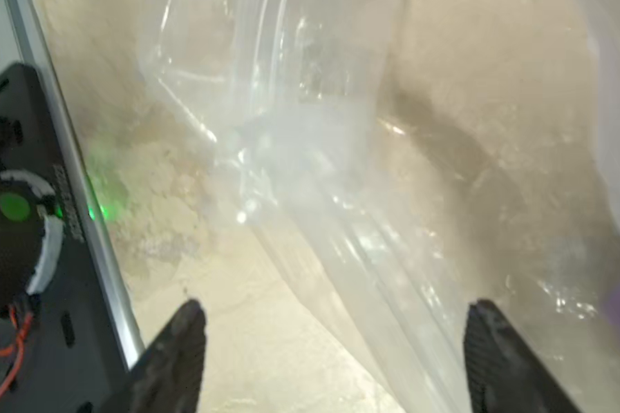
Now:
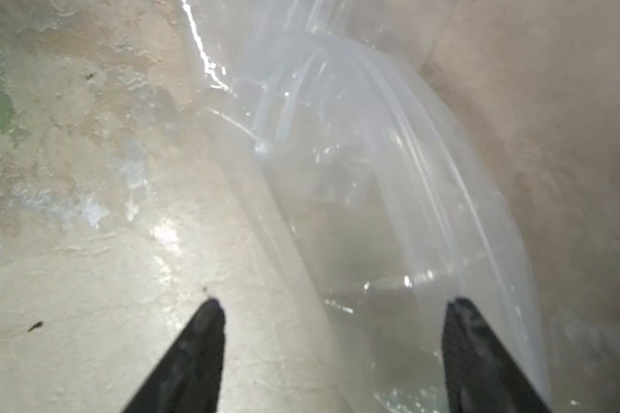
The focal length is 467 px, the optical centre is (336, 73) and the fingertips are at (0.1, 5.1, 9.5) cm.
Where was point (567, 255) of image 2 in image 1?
[544, 191]
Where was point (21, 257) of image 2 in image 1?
[154, 291]
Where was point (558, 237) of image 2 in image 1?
[533, 179]
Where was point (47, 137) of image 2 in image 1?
[151, 204]
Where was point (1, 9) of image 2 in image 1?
[105, 123]
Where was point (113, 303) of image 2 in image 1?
[216, 310]
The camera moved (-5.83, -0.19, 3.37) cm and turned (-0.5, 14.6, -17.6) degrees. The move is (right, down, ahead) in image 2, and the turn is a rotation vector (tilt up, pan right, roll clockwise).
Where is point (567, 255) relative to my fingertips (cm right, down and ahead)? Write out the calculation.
Same point in image 1: (544, 191)
Lens distortion: small
With the camera's turn undone = (544, 191) rotated by (0.5, -14.6, 17.6) degrees = (374, 215)
Disparity in x = 374 - 567 = -193 px
Pixels from centre = 374 - 336 = 38 px
Depth = (focal length * move right - pixels from centre * move ahead) / disparity = (467 * (-5.83) - 38 * 3.37) / (-193) = (-2722.61 - 128.06) / (-193) = -2850.67 / (-193) = 14.8 cm
Right of the camera ~ 7.3 cm
Down from the camera ~ 5.4 cm
From the fingertips = (right, down, depth) - fingertips = (7.3, 5.4, 14.8) - (0.1, 5.1, 9.5) = (7.2, 0.3, 5.3) cm
Between the fingers? no
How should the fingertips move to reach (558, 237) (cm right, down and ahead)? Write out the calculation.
Same point in image 1: (533, 179)
Lens distortion: small
With the camera's turn undone = (533, 179) rotated by (0.5, -14.6, 17.6) degrees = (368, 202)
Disparity in x = 368 - 558 = -190 px
Pixels from centre = 368 - 336 = 32 px
Depth = (focal length * move right - pixels from centre * move ahead) / disparity = (467 * (-5.83) - 32 * 3.37) / (-190) = (-2722.61 - 107.84) / (-190) = -2830.45 / (-190) = 14.9 cm
Right of the camera ~ 7.1 cm
Down from the camera ~ 4.9 cm
From the fingertips = (right, down, depth) - fingertips = (7.1, 4.9, 14.9) - (0.1, 5.1, 9.5) = (7.0, -0.2, 5.4) cm
Between the fingers? no
